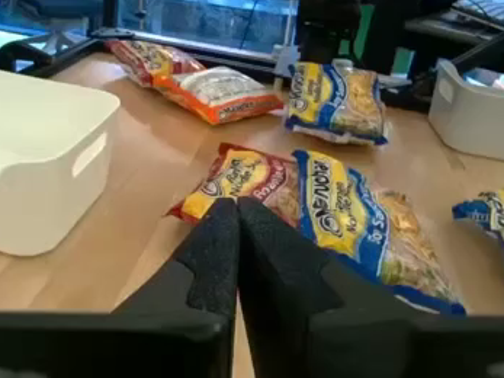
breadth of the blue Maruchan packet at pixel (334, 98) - 11.4 cm
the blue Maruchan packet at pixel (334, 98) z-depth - 54.6 cm
